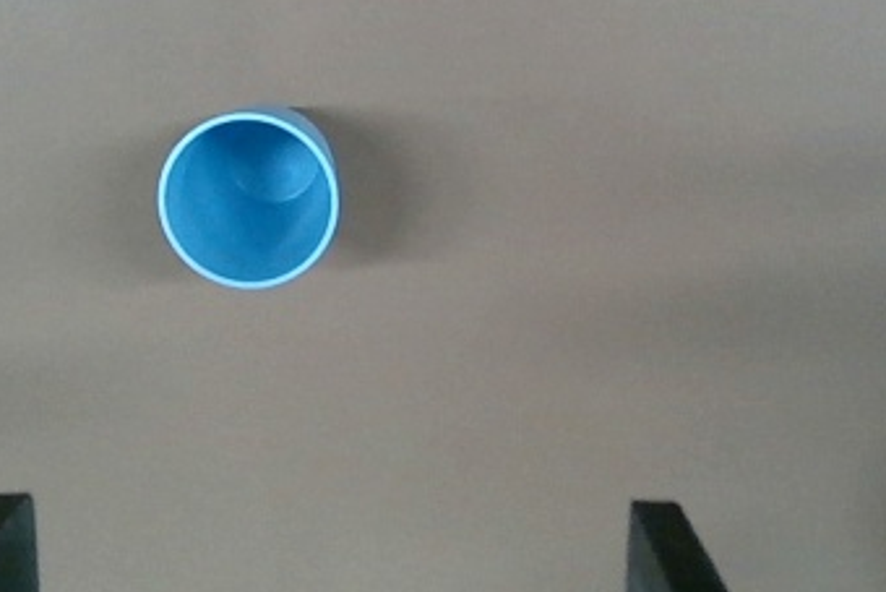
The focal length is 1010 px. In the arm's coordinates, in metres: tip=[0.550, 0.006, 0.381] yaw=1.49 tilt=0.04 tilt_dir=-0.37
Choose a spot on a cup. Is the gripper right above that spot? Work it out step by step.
Cup: pixel (248, 186)
Where the gripper would land: (389, 157)
Gap right in the image ≈ -0.076 m
Gap up in the image ≈ -0.015 m
Image right, in the arm's axes = (cos(yaw), sin(yaw)) = (cos(1.49), sin(1.49)) = (0.081, 0.997)
Image up, in the arm's axes = (-sin(yaw), cos(yaw)) = (-0.997, 0.081)
Move = gap right × image right + gap up × image up = -0.076 × (0.081, 0.997) + (-0.015) × (-0.997, 0.081) = (0.009, -0.077) m
New position = tip + move = (0.550, 0.006) + (0.009, -0.077) = (0.559, -0.071) m
Distance to move = √(0.009² + (-0.077)²) = 0.078 m
Lined up (within 0.02 m)? 0.078 ≥ 0.02, so no
